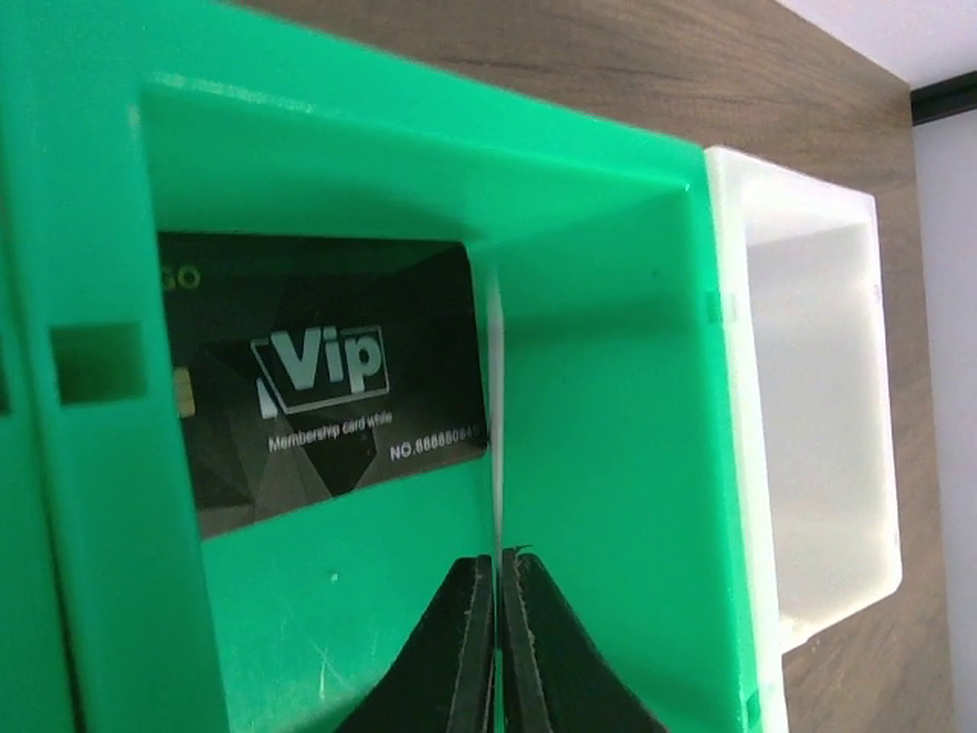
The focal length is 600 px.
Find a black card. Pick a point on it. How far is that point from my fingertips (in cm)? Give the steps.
Where the fingertips would meet: pixel (498, 589), depth ≈ 9.5 cm
Black card: pixel (327, 377), depth ≈ 12.6 cm
Ahead = object depth - fingertip depth = 12.6 - 9.5 = 3.1 cm
Right of the fingertips ≈ -3.6 cm
Down from the fingertips ≈ -3.3 cm
Distance = √(ahead² + right² + down²) = √(3.1² + (-3.6)² + (-3.3)²) = 5.8 cm
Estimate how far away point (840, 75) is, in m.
0.43
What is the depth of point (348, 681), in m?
0.15
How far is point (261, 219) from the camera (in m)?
0.11
